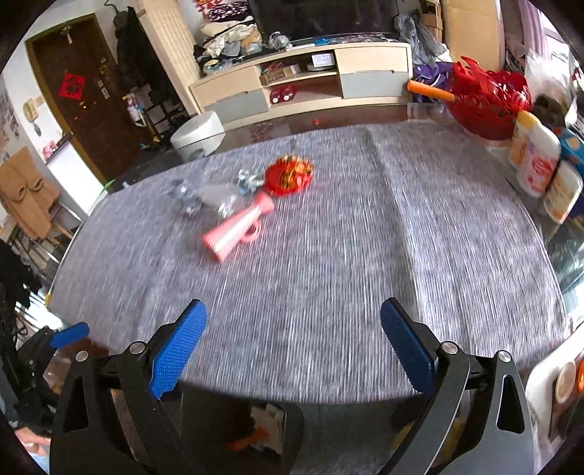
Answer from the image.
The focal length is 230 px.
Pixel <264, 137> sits 438 mm from the camera.
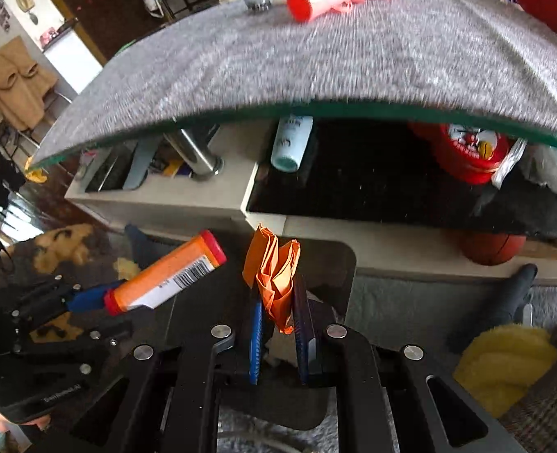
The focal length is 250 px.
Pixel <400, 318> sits 389 mm from the camera.
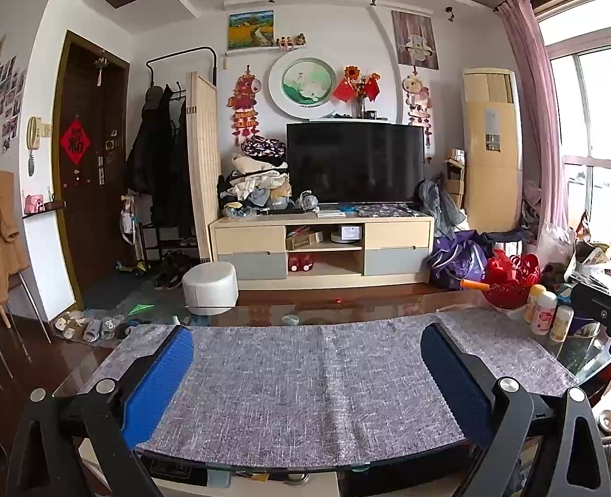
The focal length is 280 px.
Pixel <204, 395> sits 437 mm from the camera.
